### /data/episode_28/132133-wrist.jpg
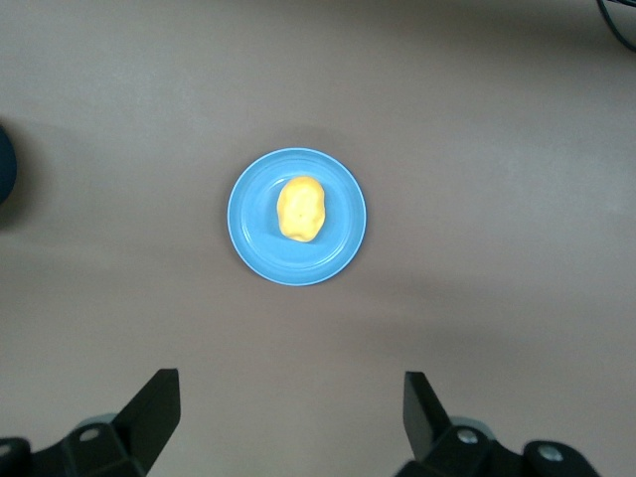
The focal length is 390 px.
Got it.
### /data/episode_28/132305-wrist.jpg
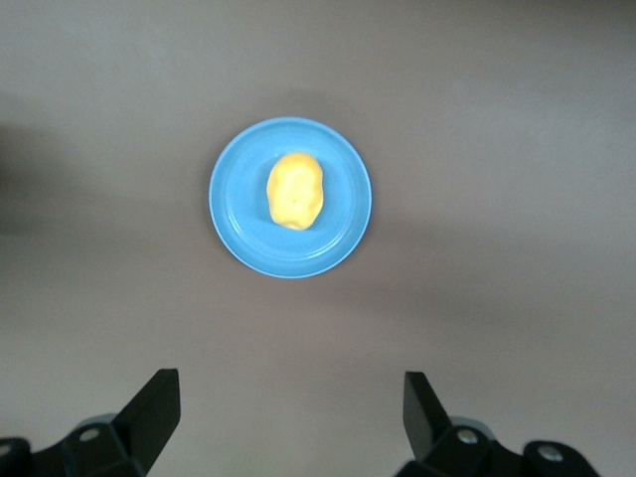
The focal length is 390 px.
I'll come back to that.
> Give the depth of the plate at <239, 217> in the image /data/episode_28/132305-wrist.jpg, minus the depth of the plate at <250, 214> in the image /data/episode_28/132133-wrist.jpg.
-7.4 cm.
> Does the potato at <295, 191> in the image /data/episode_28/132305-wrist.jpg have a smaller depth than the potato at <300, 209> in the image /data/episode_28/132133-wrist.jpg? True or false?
True.
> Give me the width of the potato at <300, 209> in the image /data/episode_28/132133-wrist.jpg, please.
About 6.7 cm.
